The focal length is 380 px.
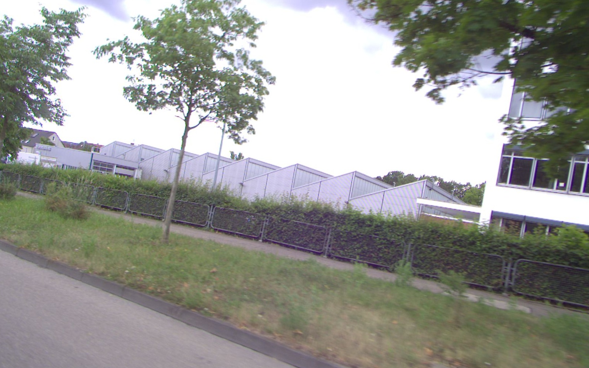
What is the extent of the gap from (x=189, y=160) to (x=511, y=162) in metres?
53.5

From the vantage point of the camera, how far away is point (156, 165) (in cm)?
6972

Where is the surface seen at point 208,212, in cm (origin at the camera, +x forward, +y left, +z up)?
(1431, 325, -103)

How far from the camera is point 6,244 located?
7.04m

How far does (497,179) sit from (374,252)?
1386 cm

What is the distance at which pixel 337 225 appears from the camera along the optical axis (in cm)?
1151

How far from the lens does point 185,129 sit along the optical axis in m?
8.05

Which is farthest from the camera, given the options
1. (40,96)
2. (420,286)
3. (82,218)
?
(40,96)

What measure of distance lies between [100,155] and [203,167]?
17.6 metres

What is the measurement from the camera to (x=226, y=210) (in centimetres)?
1403

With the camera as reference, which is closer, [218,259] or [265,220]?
[218,259]

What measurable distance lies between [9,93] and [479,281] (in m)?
14.3

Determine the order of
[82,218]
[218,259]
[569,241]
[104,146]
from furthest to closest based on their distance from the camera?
[104,146] > [82,218] > [569,241] > [218,259]

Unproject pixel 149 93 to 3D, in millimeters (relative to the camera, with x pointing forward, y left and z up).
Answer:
(7976, 2992, 1798)

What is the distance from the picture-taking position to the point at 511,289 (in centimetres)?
878

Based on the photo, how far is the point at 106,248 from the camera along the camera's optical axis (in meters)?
6.99

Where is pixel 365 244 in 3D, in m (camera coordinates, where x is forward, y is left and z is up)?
(10.90, -2.11, -1.71)

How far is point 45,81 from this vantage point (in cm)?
1337

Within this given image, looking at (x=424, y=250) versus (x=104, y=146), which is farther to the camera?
(x=104, y=146)

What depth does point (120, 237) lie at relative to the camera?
809 centimetres

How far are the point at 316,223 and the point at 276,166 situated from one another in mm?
51947

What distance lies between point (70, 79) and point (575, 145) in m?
14.8
